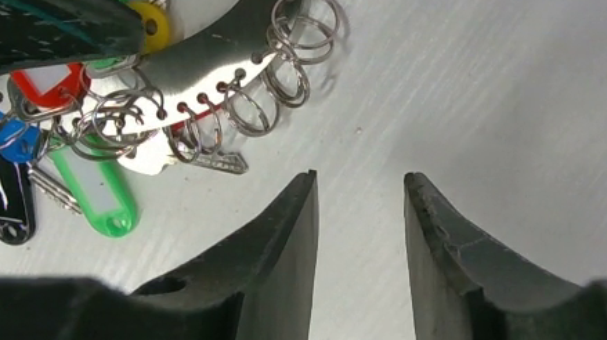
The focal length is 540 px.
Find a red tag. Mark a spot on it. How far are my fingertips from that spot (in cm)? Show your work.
Where the fingertips would meet: at (361, 183), depth ≈ 14.9 cm
Red tag: at (53, 86), depth ≈ 18.9 cm
Forward = object depth - fingertip depth = 18.9 - 14.9 = 4.0 cm
Right of the fingertips ≈ -10.9 cm
Down from the fingertips ≈ -2.9 cm
Distance = √(forward² + right² + down²) = √(4.0² + (-10.9)² + (-2.9)²) = 12.0 cm
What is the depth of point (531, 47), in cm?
17.5
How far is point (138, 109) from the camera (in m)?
0.194
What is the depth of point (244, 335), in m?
0.061
